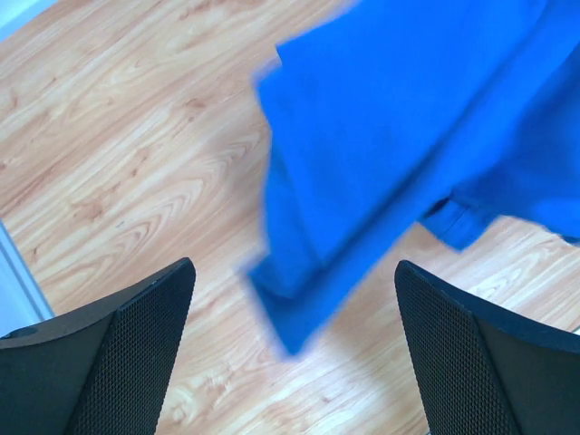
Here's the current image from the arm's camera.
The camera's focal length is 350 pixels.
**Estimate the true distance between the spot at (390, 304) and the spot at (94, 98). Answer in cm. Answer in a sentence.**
The actual distance between the spot at (390, 304) and the spot at (94, 98) is close to 44.5 cm.

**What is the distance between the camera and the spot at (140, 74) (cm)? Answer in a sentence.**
The spot at (140, 74) sits 44.8 cm from the camera.

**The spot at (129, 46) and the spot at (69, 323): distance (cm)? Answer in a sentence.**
The distance separating the spot at (129, 46) and the spot at (69, 323) is roughly 47.8 cm.

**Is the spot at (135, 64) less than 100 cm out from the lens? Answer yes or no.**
Yes

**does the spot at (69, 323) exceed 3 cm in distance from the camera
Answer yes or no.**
Yes

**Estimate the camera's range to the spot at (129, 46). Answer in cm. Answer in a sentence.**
The spot at (129, 46) appears at a camera distance of 45.3 cm.

